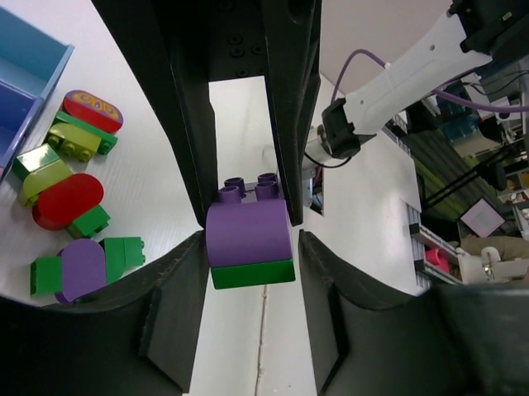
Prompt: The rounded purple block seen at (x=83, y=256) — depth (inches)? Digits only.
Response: 12.2

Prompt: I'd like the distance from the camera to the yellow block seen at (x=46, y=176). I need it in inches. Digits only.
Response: 12.1

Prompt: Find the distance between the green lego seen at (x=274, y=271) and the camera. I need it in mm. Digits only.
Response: 122

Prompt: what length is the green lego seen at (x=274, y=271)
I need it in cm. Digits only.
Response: 3.1

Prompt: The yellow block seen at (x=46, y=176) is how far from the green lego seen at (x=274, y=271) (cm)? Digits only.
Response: 28.9

